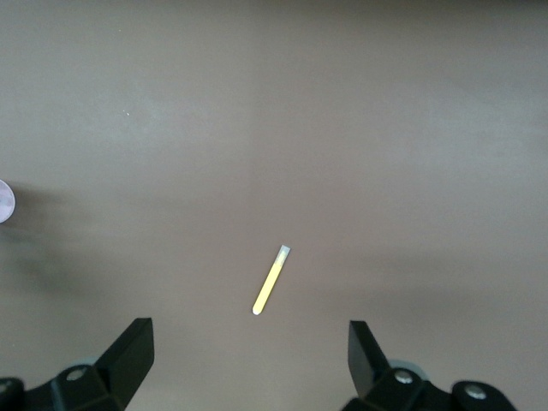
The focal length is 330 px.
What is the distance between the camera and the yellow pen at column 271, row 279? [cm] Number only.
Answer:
58.1
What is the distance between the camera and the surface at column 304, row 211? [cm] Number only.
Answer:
57.3
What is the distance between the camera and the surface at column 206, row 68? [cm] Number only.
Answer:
54.8
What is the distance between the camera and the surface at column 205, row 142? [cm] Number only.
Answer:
56.1
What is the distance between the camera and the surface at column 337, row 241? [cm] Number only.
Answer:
57.8
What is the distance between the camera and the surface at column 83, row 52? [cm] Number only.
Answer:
54.5
